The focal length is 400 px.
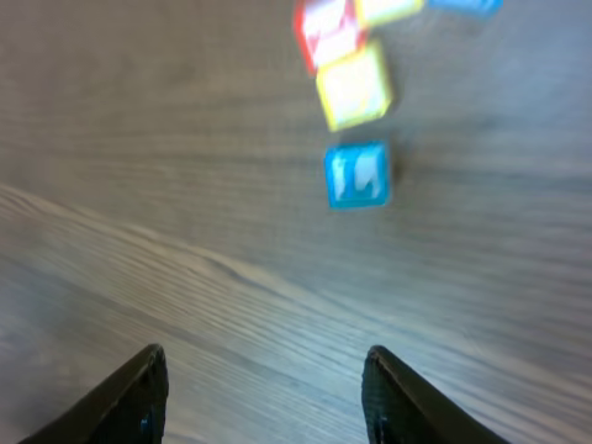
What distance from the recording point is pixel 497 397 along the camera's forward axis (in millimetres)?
239

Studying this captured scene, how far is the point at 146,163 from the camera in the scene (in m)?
0.282

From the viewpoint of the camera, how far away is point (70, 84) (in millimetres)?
288

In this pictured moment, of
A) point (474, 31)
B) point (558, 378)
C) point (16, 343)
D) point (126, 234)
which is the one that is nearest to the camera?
point (474, 31)

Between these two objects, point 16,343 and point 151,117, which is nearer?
point 151,117

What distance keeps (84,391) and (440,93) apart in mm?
391

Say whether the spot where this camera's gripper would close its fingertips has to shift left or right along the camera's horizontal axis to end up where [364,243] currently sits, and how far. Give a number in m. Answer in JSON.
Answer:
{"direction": "right", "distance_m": 0.049}

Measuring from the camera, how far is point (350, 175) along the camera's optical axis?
0.674ft

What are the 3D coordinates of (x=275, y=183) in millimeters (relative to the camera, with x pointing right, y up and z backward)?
(-13, 25, -254)

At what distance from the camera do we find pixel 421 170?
22.4cm

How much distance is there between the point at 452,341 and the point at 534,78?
146mm

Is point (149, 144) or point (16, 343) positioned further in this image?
point (16, 343)

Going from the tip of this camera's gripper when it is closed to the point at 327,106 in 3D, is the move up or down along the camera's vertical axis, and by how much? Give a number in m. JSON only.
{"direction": "up", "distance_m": 0.092}

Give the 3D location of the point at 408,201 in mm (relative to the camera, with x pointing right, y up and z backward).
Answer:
(63, 11, -230)

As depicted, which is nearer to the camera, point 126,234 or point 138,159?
point 138,159

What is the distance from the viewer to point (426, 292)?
0.238 m

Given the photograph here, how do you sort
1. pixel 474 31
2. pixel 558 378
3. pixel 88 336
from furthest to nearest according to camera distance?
pixel 88 336 > pixel 558 378 > pixel 474 31

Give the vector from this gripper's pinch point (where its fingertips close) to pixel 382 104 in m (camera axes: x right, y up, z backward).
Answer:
(0.049, 0.090, -0.098)

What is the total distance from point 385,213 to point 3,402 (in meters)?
0.469

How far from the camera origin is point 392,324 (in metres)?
0.249

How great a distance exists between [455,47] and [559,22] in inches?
1.68

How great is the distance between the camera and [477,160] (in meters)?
0.214

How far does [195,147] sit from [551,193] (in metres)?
0.206

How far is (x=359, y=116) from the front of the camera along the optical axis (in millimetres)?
197

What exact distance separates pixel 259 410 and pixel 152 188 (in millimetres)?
184

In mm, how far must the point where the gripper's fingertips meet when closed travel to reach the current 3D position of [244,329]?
199

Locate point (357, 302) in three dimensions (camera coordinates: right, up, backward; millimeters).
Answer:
(38, -50, -254)
